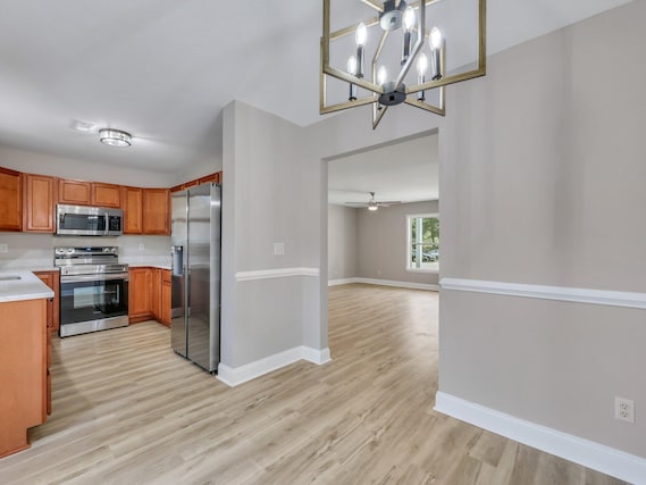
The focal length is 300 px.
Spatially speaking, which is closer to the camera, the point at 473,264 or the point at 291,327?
the point at 473,264

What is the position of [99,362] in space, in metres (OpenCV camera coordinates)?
(-2.36, 1.27, 3.10)

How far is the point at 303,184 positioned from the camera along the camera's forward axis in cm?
329

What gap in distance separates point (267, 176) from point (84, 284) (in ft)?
10.7

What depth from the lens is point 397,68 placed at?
2.23 m

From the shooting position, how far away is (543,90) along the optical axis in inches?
73.9

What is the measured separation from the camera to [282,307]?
3.10 meters

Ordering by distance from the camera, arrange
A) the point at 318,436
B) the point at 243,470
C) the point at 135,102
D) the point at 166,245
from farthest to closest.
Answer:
the point at 166,245
the point at 135,102
the point at 318,436
the point at 243,470

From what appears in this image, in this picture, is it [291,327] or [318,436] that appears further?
[291,327]

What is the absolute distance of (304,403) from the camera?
2.35m

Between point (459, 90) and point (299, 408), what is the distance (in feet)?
8.72

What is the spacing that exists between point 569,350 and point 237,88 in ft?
9.93

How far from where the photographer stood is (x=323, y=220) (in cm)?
320

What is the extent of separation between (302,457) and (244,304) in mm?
1359

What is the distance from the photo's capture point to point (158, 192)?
502 cm

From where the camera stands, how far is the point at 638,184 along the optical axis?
1.61m

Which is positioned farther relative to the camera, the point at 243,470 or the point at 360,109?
the point at 360,109

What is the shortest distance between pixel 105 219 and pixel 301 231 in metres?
3.27

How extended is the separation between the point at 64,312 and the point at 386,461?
14.5 ft

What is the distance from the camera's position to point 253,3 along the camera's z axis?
1622 mm

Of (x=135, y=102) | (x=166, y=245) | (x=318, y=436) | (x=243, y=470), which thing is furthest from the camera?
(x=166, y=245)

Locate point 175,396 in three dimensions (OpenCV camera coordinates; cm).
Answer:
(-122, 128, 244)

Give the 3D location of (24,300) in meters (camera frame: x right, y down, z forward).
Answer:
(-1.86, 0.36, 1.83)
